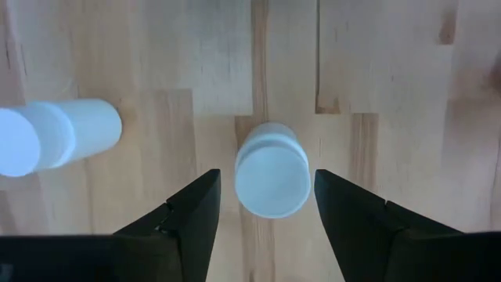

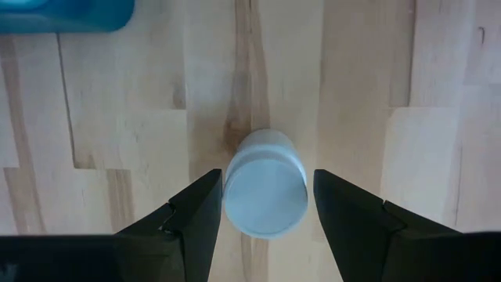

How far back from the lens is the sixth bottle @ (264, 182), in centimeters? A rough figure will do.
10 cm
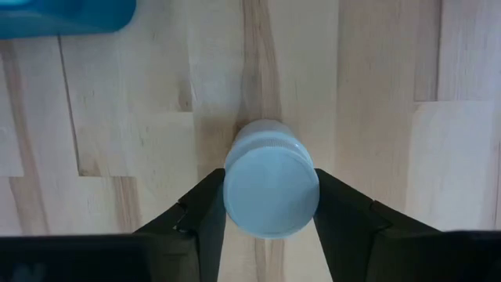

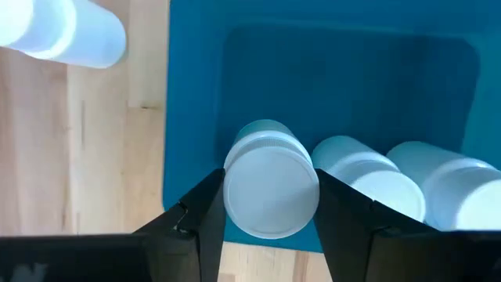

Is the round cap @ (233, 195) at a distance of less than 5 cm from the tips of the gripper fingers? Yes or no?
yes
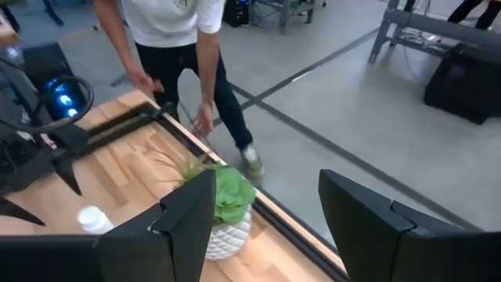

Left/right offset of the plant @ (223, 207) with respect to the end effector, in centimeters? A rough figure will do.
left: 5 cm
